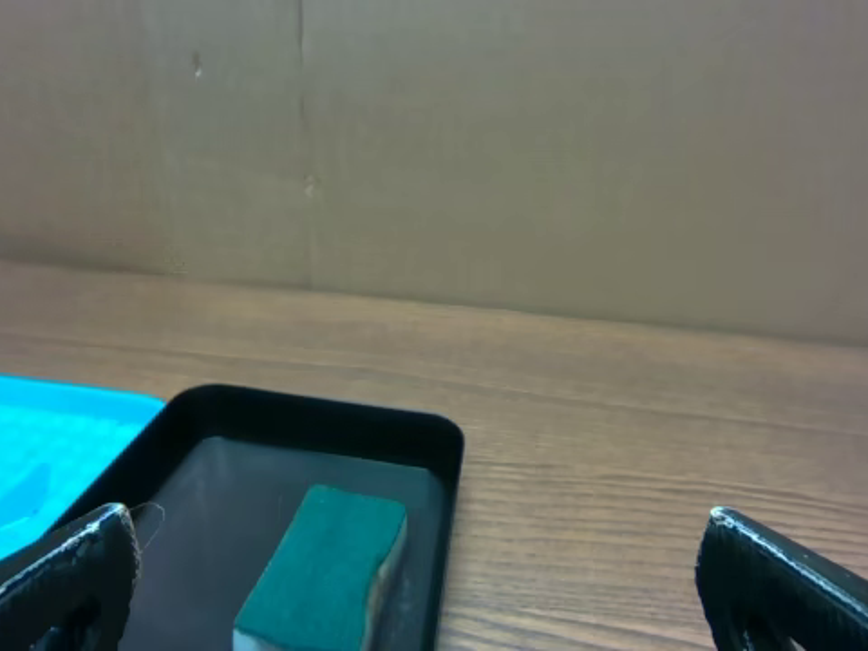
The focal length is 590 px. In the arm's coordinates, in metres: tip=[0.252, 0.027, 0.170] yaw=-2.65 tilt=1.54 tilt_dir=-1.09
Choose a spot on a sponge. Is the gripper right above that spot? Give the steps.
Sponge: pixel (313, 604)
Where the gripper would land: below the image
Offset right in the image ≈ -0.034 m
Offset up in the image ≈ 0.103 m
Image right, in the arm's axes = (cos(yaw), sin(yaw)) = (cos(-2.65), sin(-2.65)) = (-0.882, -0.472)
Image up, in the arm's axes = (-sin(yaw), cos(yaw)) = (0.472, -0.882)
Move = offset right × image right + offset up × image up = -0.034 × (-0.882, -0.472) + 0.103 × (0.472, -0.882) = (0.079, -0.075) m
New position = tip + move = (0.252, 0.027) + (0.079, -0.075) = (0.331, -0.048) m
Length of the move = √(0.079² + (-0.075)²) = 0.109 m
Lined up (within 0.02 m)? 0.109 ≥ 0.02, so no
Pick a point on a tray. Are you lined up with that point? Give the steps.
Tray: pixel (225, 462)
Where the gripper would land: below the image
Offset right in the image ≈ -0.113 m
Offset up in the image ≈ 0.230 m
Image right, in the arm's axes = (cos(yaw), sin(yaw)) = (cos(-2.65), sin(-2.65)) = (-0.882, -0.472)
Image up, in the arm's axes = (-sin(yaw), cos(yaw)) = (0.472, -0.882)
Move = offset right × image right + offset up × image up = -0.113 × (-0.882, -0.472) + 0.230 × (0.472, -0.882) = (0.208, -0.150) m
New position = tip + move = (0.252, 0.027) + (0.208, -0.150) = (0.460, -0.123) m
Length of the move = √(0.208² + (-0.150)²) = 0.256 m
Lined up (within 0.02 m)? 0.256 ≥ 0.02, so no
